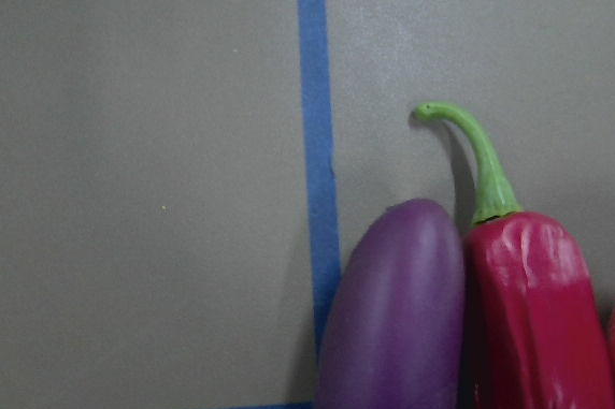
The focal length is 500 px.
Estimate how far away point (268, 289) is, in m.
0.162
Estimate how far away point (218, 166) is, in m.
0.163
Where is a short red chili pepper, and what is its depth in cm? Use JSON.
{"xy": [545, 406], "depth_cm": 13.6}
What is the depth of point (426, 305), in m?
0.127
